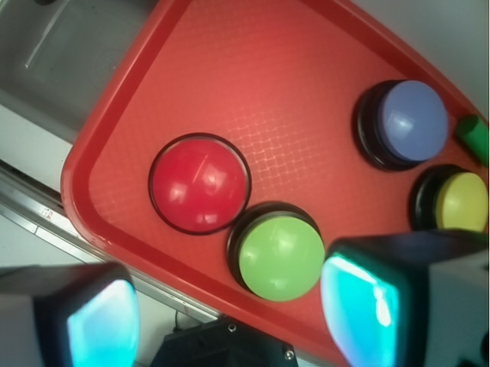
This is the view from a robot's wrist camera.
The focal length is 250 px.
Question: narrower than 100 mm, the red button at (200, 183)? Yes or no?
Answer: yes

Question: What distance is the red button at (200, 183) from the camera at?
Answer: 187 mm

